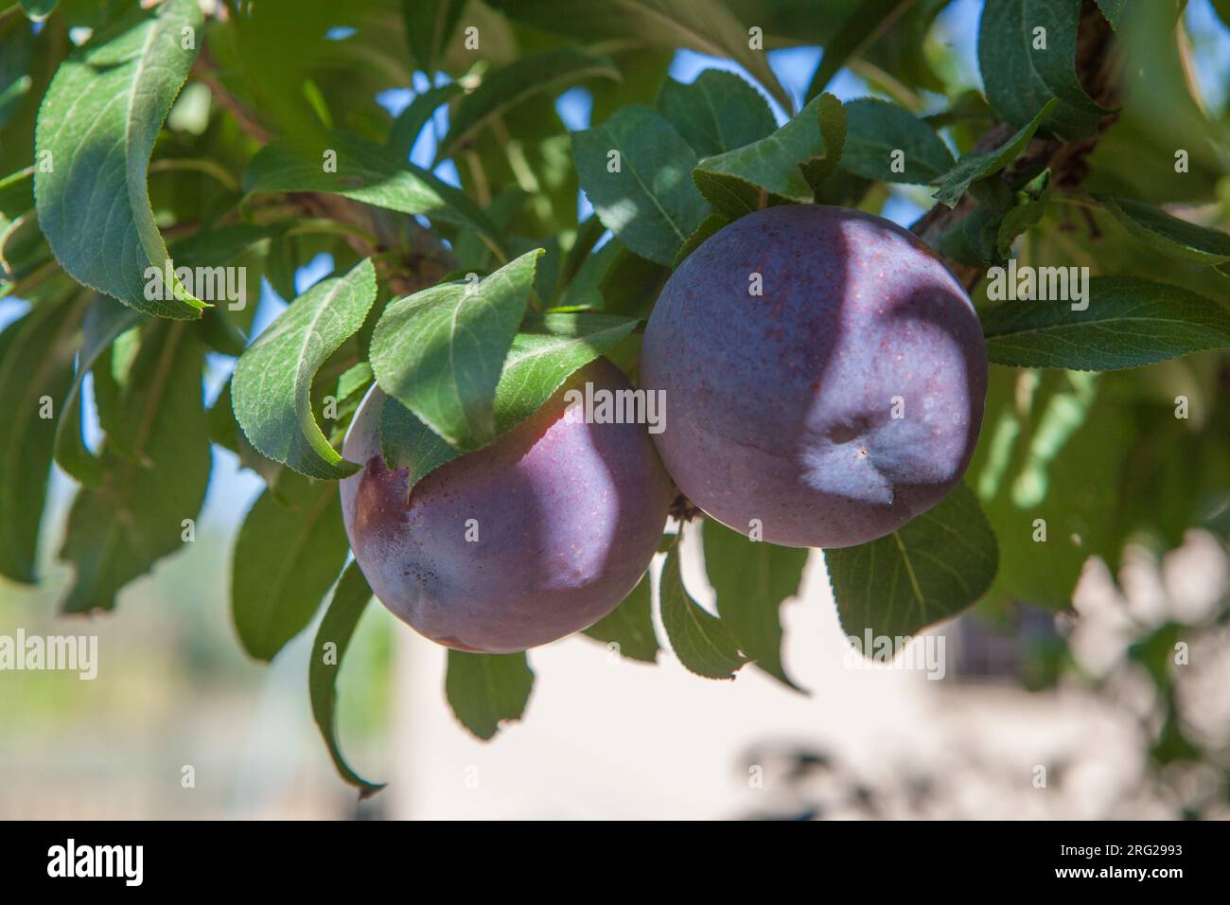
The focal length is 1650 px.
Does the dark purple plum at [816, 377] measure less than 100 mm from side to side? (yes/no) Yes.
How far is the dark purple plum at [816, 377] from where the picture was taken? Around 242 mm.
